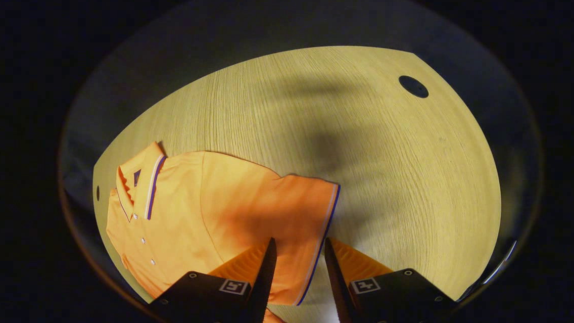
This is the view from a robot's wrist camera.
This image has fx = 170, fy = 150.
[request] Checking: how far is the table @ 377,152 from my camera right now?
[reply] Looks like 14 centimeters.
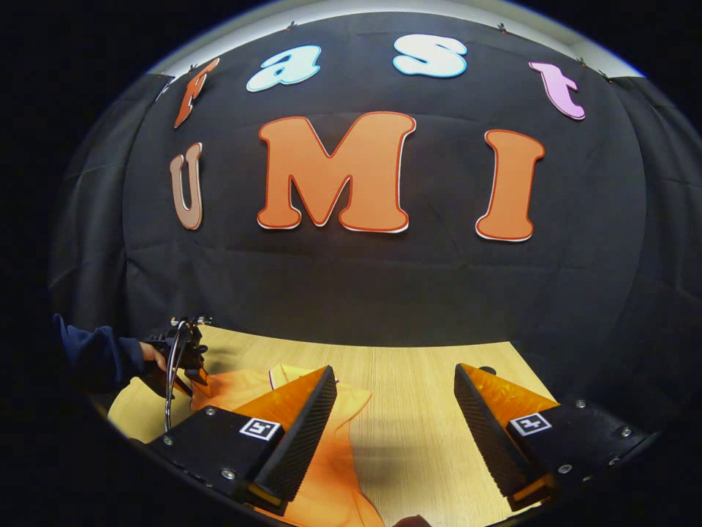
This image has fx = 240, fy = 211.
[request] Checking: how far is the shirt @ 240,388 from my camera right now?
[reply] Looks like 43 centimeters.
